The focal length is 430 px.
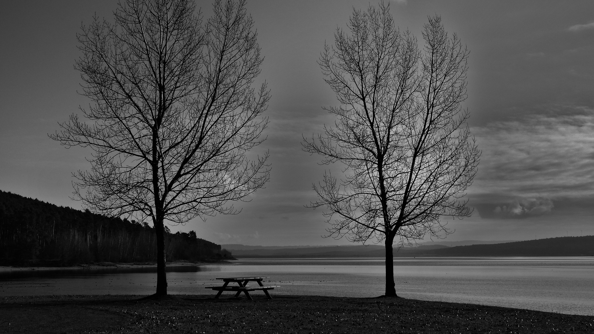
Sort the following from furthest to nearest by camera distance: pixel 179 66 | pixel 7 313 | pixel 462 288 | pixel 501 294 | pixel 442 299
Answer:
pixel 462 288 > pixel 501 294 > pixel 442 299 > pixel 179 66 > pixel 7 313

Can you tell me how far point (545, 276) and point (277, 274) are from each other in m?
41.1

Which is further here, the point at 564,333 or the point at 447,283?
the point at 447,283

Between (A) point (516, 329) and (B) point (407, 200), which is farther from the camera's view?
(B) point (407, 200)

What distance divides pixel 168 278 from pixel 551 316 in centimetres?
5235

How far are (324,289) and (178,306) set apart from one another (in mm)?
23213

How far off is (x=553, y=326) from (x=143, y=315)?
13.2 metres

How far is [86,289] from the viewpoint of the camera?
37281 mm

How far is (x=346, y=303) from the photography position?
18.1 metres

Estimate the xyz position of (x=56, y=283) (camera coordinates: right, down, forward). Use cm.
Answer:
(-2660, 1285, 4800)

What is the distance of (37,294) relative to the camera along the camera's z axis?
2936 centimetres

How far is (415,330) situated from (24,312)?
13144mm

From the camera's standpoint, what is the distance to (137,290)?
3744 cm

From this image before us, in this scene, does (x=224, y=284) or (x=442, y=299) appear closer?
(x=224, y=284)

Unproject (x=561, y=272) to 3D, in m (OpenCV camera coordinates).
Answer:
(45.32, 18.09, 74.31)

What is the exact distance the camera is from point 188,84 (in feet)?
66.1

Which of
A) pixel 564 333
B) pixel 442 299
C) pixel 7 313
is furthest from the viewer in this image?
pixel 442 299

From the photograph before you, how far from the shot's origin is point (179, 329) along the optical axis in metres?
12.7

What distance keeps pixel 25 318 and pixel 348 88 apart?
17.0m

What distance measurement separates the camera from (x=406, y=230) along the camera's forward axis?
2208cm

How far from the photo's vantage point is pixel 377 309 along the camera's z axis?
16422 mm

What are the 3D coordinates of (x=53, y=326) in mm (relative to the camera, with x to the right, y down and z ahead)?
(-7118, 4669, 12680)

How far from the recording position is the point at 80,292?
110 ft
